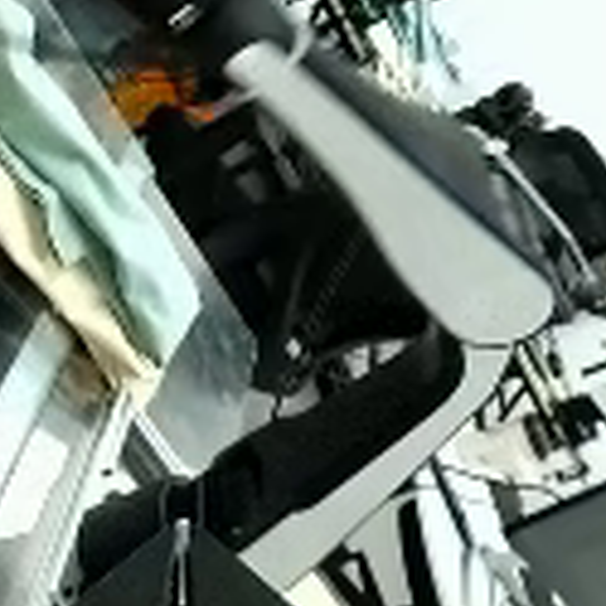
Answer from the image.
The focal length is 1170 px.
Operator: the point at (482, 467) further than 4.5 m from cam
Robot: no
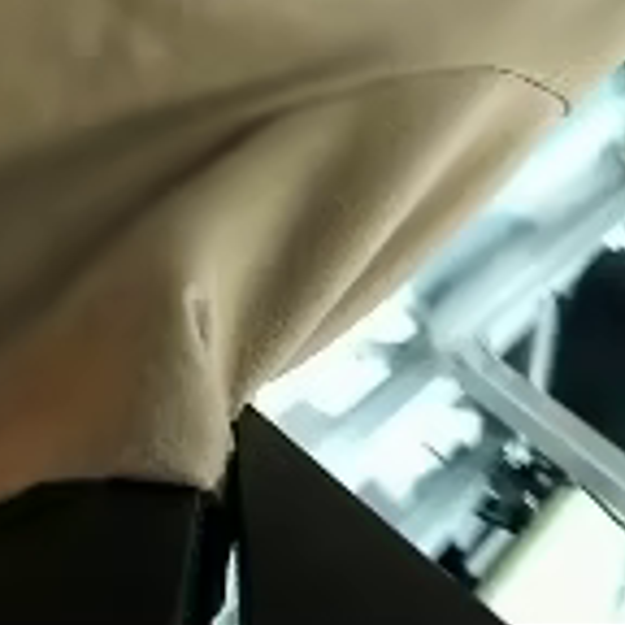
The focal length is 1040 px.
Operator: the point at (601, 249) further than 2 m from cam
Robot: no
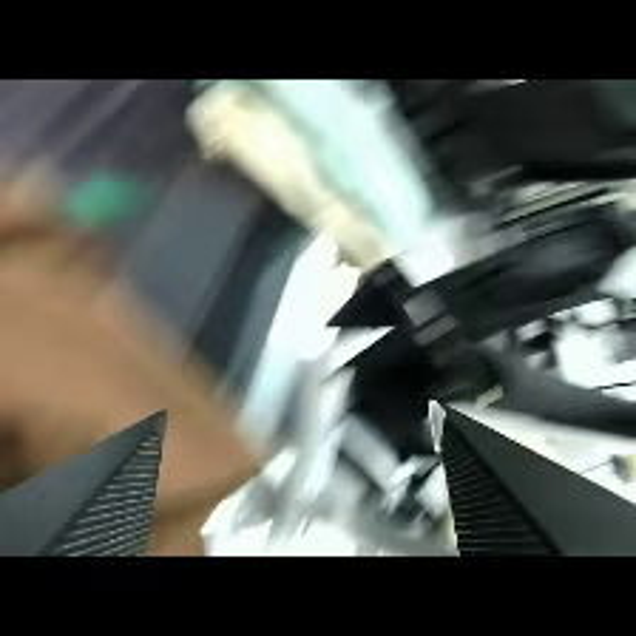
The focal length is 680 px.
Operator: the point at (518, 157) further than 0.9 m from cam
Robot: yes
